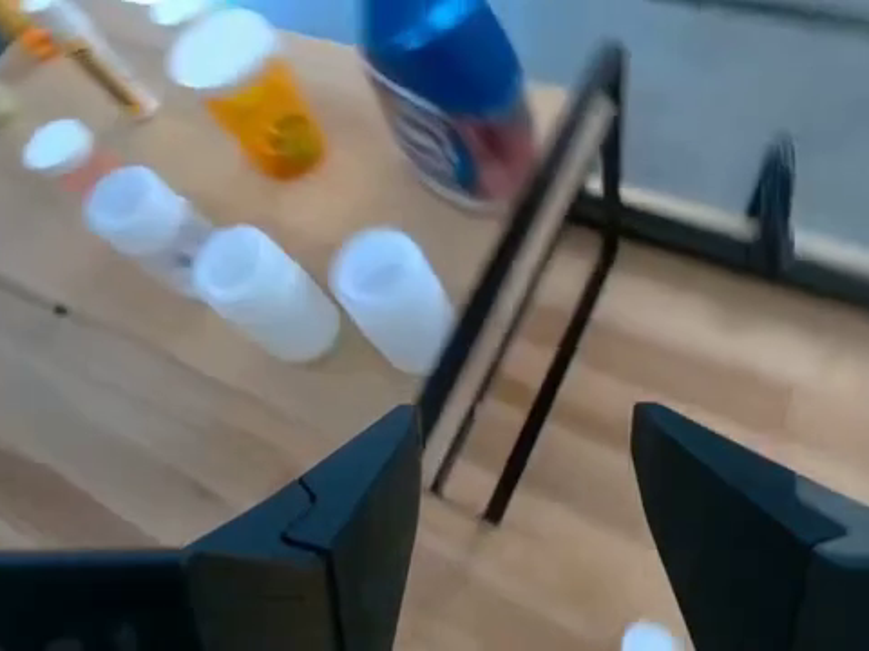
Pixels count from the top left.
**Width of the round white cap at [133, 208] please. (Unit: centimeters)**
About 3.7 centimeters, judging by the image.

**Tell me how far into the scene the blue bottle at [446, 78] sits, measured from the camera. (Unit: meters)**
0.195 meters or so.

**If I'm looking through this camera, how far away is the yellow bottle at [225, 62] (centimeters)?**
Its depth is about 24.3 centimeters.

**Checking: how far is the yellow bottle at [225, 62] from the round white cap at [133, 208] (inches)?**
Somewhere around 2.9 inches.

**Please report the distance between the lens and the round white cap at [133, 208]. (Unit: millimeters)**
The round white cap at [133, 208] sits about 227 millimeters away.

